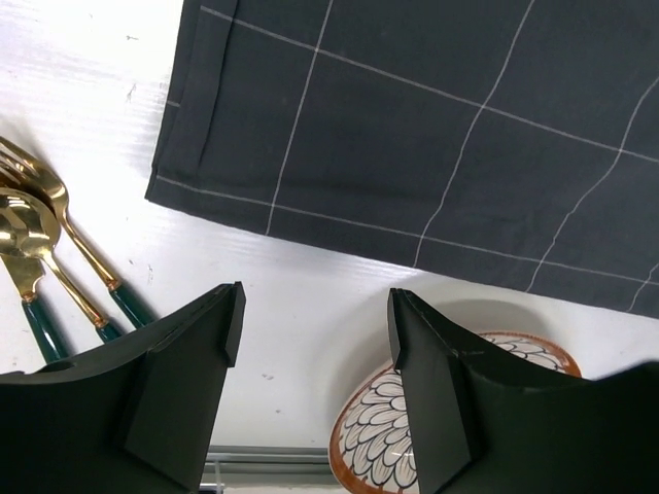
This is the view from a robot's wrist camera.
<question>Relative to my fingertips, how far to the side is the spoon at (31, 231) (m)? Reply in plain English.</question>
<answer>Compared with the fingertips, the spoon at (31, 231) sits off to the side by 0.158 metres to the left.</answer>
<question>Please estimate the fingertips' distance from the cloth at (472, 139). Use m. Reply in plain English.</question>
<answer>Distance from the fingertips to the cloth at (472, 139): 0.148 metres.</answer>
